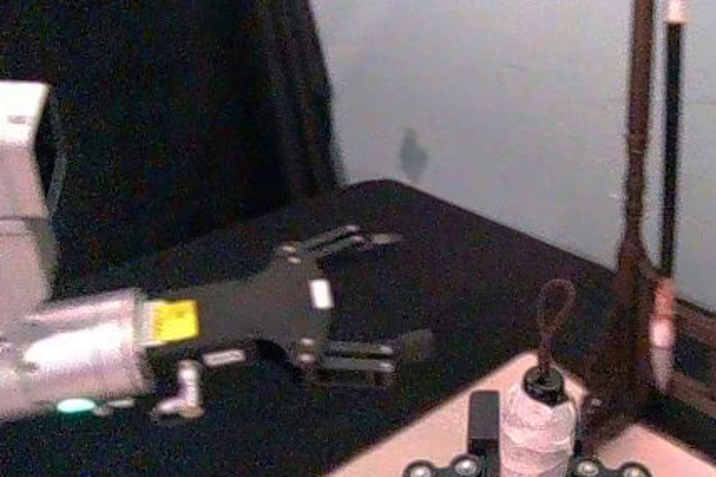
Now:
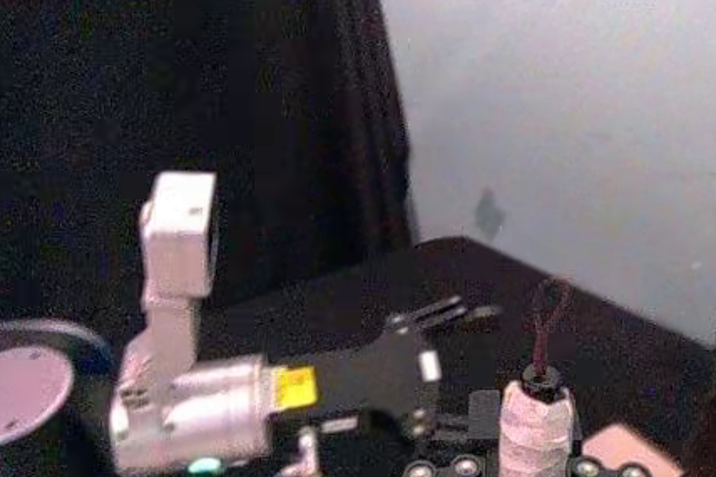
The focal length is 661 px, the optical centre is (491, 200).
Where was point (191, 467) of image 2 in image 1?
[62, 408]
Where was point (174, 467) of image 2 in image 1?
[41, 409]
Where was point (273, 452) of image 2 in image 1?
[153, 388]
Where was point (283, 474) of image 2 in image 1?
[162, 409]
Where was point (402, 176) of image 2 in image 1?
[324, 119]
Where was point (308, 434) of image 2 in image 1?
[187, 367]
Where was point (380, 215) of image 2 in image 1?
[302, 159]
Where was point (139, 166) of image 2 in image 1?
hidden
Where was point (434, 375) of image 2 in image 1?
[325, 303]
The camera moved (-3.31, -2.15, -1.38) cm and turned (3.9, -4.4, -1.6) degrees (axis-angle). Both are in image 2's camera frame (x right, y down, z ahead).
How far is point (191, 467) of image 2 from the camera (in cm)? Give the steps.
In image 1: (62, 408)
Lens distortion: small
With the camera's turn undone = (62, 408) rotated by (-3.9, 4.4, 1.6) degrees = (116, 437)
Shift in x = 116 − 191 = -75 px
Pixels from centre = 116 − 491 = -375 px
Depth = (focal length × move right − pixels from centre × move ahead) ÷ shift = (661 × (-3.31) − (-375) × (-1.38)) ÷ (-75) = (-2187.91 − 517.5) ÷ (-75) = -2705.41 ÷ (-75) = 36.1 cm
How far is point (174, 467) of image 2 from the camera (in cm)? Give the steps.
In image 1: (41, 409)
Lens distortion: small
With the camera's turn undone = (41, 409) rotated by (-3.9, 4.4, 1.6) degrees = (97, 436)
Shift in x = 97 − 174 = -77 px
Pixels from centre = 97 − 491 = -394 px
Depth = (focal length × move right − pixels from centre × move ahead) ÷ shift = (661 × (-3.31) − (-394) × (-1.38)) ÷ (-77) = (-2187.91 − 543.72) ÷ (-77) = -2731.63 ÷ (-77) = 35.5 cm
